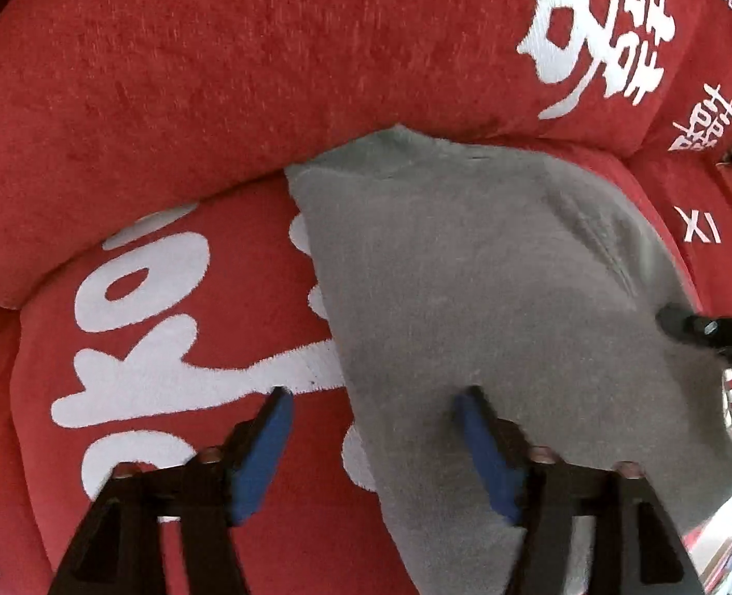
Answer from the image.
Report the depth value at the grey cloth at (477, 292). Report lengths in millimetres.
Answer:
145 millimetres
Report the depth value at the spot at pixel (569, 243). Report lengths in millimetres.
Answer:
157 millimetres
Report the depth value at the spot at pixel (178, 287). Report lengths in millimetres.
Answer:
198 millimetres
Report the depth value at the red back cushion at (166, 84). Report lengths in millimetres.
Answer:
106 millimetres
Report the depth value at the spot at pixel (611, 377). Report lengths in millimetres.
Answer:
122 millimetres
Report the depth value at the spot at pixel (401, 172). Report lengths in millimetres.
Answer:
187 millimetres
